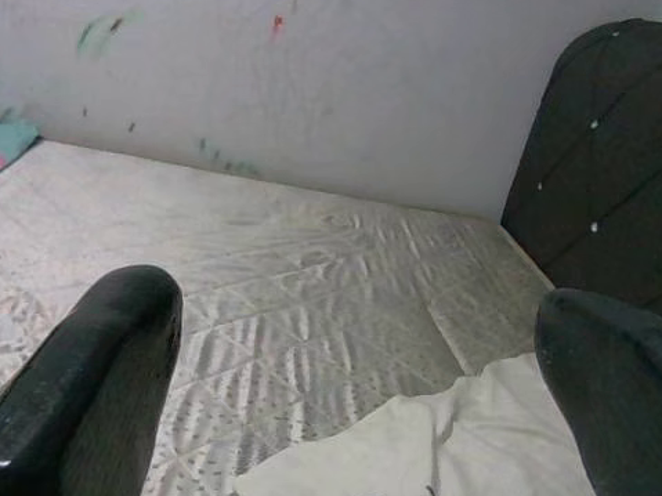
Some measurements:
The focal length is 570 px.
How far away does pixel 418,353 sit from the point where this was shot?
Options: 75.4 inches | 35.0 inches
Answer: 35.0 inches
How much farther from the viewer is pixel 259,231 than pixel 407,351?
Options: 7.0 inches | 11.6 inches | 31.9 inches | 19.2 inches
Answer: 11.6 inches
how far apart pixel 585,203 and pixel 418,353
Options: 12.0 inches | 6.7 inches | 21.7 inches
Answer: 21.7 inches
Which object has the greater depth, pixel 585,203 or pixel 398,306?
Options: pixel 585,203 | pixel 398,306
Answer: pixel 585,203
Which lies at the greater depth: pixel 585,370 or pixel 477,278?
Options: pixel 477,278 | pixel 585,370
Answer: pixel 477,278
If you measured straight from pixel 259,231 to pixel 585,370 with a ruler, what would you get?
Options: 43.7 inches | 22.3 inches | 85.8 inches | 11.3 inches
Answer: 43.7 inches
